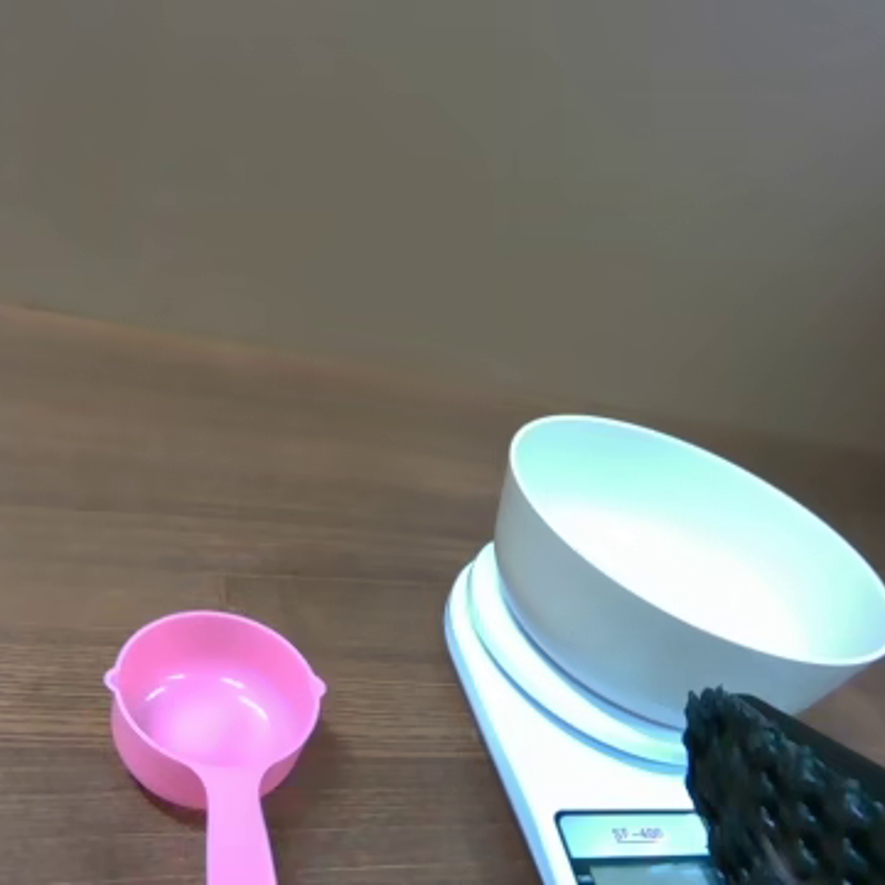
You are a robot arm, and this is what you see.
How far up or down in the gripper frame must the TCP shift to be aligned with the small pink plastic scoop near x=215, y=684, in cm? down by 15.0 cm
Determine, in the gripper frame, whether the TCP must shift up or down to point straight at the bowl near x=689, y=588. down
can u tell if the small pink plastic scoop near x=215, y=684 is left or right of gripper left
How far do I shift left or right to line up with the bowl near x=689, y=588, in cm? right by 18.0 cm
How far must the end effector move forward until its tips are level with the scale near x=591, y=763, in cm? 15.5 cm
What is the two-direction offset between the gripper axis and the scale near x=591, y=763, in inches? right by 3.9 in, then down by 7.0 in
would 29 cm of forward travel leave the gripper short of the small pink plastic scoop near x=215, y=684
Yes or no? no
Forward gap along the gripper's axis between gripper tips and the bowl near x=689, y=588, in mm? 262 mm
